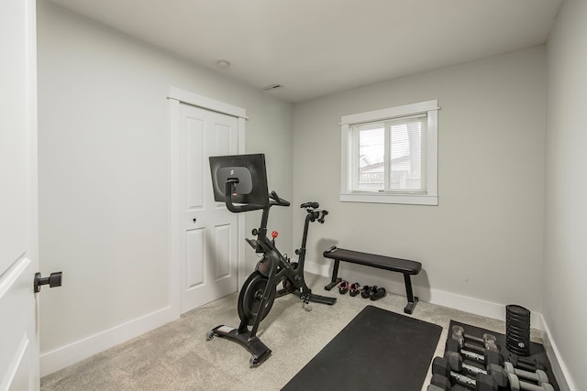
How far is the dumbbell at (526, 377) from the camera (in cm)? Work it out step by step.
Edge pixels: (504, 362), (553, 390)
Physical size ~ 37.0 cm
Size in pixels = sqrt((553 - 504)**2 + (390 - 362)**2) = 56 px
Focal length ~ 270 px
Distance from the camera = focal length * physical size / size in pixels = 270 * 37.0 / 56 = 178.4 cm
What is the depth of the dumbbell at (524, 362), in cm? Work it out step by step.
Edge pixels: (507, 359), (547, 368)
Physical size ~ 28.7 cm
Size in pixels = sqrt((547 - 507)**2 + (368 - 359)**2) = 41 px
Distance from the camera = focal length * physical size / size in pixels = 270 * 28.7 / 41 = 189.0 cm
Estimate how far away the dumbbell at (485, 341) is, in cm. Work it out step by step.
Edge pixels: (451, 335), (498, 347)
Physical size ~ 39.3 cm
Size in pixels = sqrt((498 - 451)**2 + (347 - 335)**2) = 49 px
Distance from the camera = focal length * physical size / size in pixels = 270 * 39.3 / 49 = 216.6 cm
